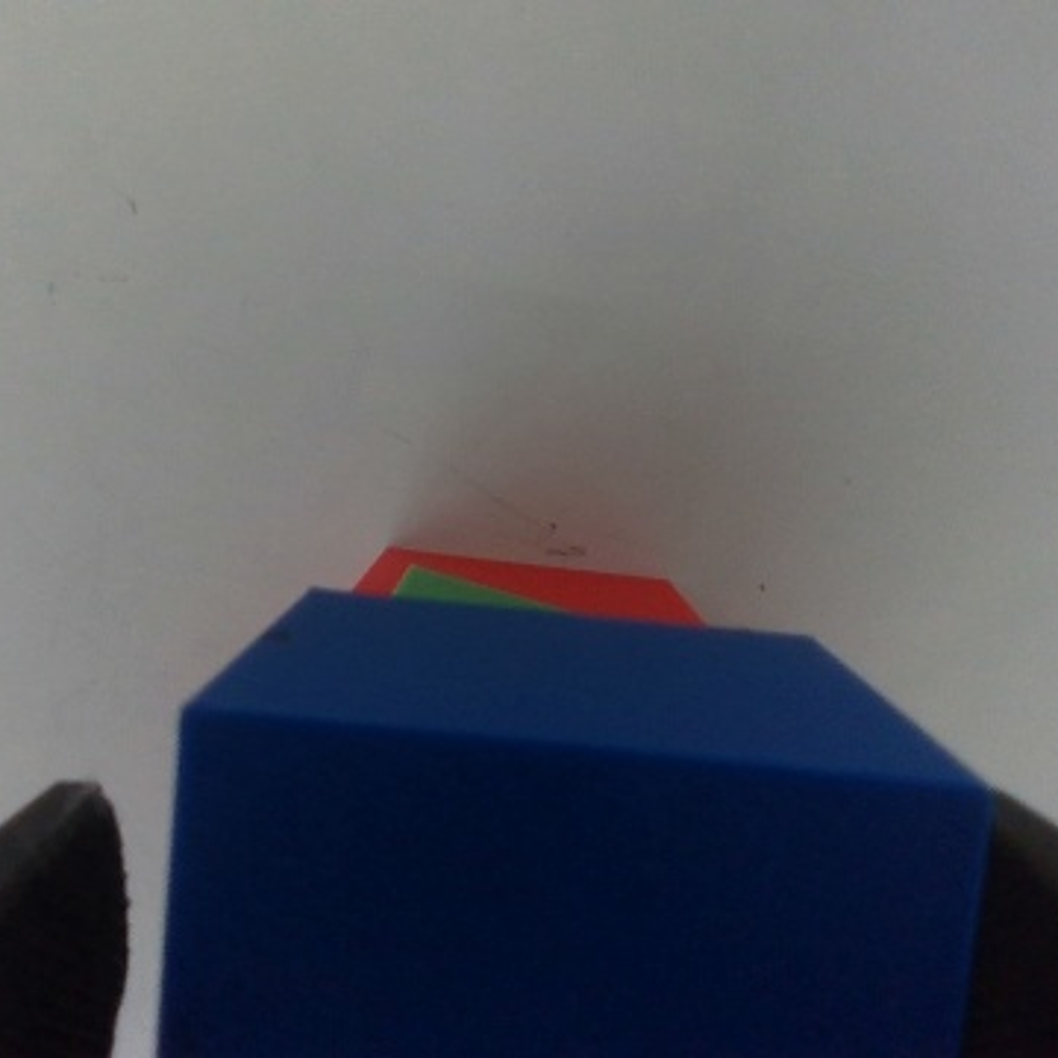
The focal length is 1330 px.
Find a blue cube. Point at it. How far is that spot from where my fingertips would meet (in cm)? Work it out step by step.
Where the fingertips would meet: at (518, 880), depth ≈ 11.9 cm
Blue cube: at (571, 836), depth ≈ 8.9 cm
Forward = object depth - fingertip depth = 8.9 - 11.9 = -3.0 cm
Right of the fingertips ≈ 0.2 cm
Down from the fingertips ≈ -1.1 cm
Total distance = √(forward² + right² + down²) = √((-3.0)² + 0.2² + (-1.1)²) = 3.2 cm
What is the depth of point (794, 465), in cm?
22.3
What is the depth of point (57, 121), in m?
0.215
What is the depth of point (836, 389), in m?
0.222
